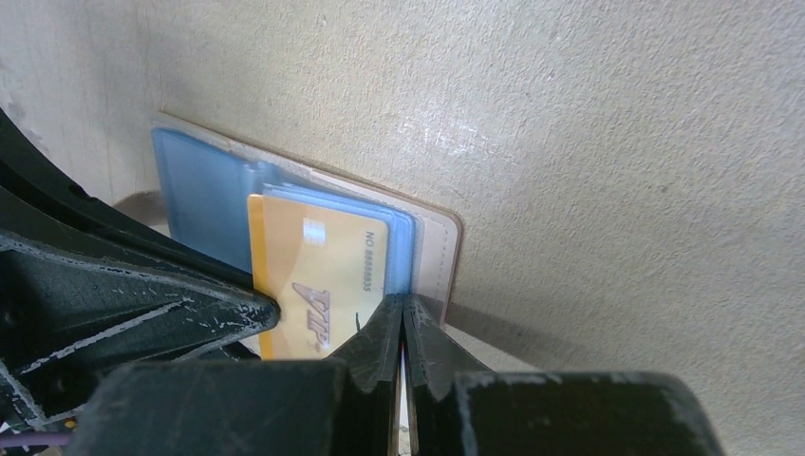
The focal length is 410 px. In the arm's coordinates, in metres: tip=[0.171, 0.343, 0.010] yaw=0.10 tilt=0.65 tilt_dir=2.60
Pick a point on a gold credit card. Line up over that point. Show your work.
Gold credit card: pixel (317, 244)
Going straight down, the gripper lands at: (413, 298)
Gap right in the picture ≈ -0.032 m
Gap up in the picture ≈ 0.020 m
Picture right, in the arm's axes = (cos(yaw), sin(yaw)) = (cos(0.10), sin(0.10)) = (0.995, 0.100)
Picture up, in the arm's axes = (-sin(yaw), cos(yaw)) = (-0.100, 0.995)
Move = gap right × picture right + gap up × picture up = -0.032 × (0.995, 0.100) + 0.020 × (-0.100, 0.995) = (-0.034, 0.017) m
Target = tip + move = (0.171, 0.343) + (-0.034, 0.017) = (0.137, 0.360) m
Distance to move = √((-0.034)² + 0.017²) = 0.038 m
Lined up before the move (within 0.02 m)? 0.038 ≥ 0.02, so no
